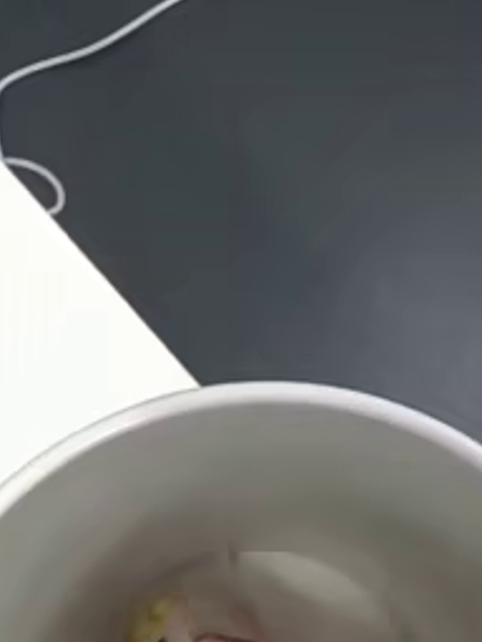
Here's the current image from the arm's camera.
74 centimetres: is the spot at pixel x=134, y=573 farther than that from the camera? No.
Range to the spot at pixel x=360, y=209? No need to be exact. 131 centimetres.
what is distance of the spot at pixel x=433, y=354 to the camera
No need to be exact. 125 centimetres.
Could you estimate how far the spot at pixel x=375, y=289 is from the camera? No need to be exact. 128 centimetres.
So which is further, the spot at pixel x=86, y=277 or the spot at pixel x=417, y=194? The spot at pixel x=417, y=194.
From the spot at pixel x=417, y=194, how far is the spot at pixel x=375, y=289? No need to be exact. 15 centimetres.
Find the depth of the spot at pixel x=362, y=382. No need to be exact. 124 centimetres.
